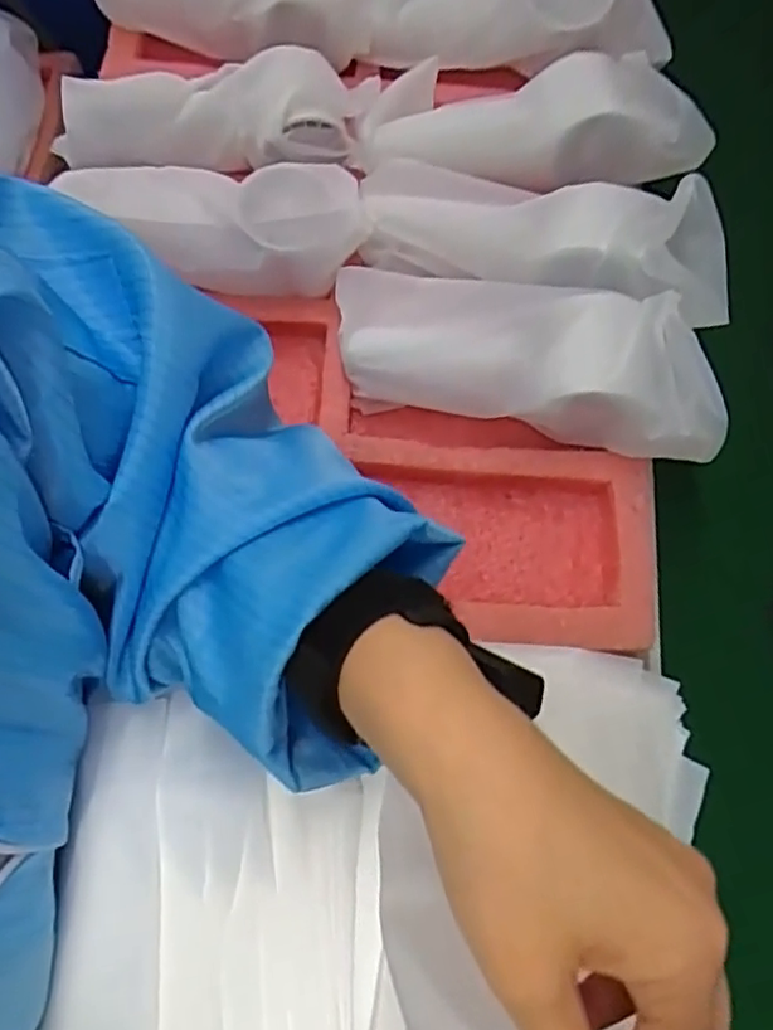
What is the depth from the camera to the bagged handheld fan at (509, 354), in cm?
40.2
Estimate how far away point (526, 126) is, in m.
0.413
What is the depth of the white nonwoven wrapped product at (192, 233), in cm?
41.5
